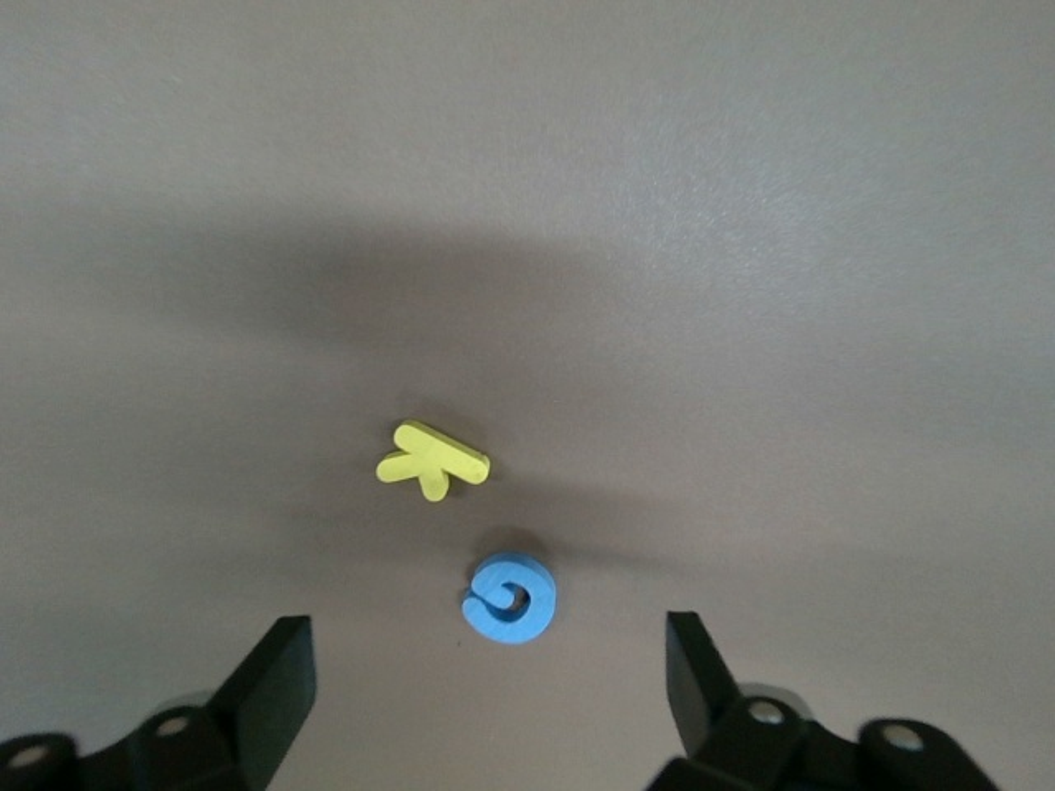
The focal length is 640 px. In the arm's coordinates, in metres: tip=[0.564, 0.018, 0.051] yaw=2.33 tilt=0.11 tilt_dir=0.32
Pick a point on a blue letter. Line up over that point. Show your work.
Blue letter: at (508, 599)
Where the gripper would land: (506, 531)
Gap right in the picture: about 0.000 m
Gap up in the picture: about -0.023 m
Picture right, in the arm's axes = (cos(yaw), sin(yaw)) = (cos(2.33), sin(2.33)) = (-0.688, 0.725)
Picture up, in the arm's axes = (-sin(yaw), cos(yaw)) = (-0.725, -0.688)
Move = gap right * picture right + gap up * picture up = 0.000 * (-0.688, 0.725) + (-0.023) * (-0.725, -0.688) = (0.017, 0.016) m
New position = tip + move = (0.564, 0.018) + (0.017, 0.016) = (0.581, 0.034) m
Length of the move = sqrt(0.017^2 + 0.016^2) = 0.023 m
Lined up before moving (within 0.02 m)? 0.023 >= 0.02, so no
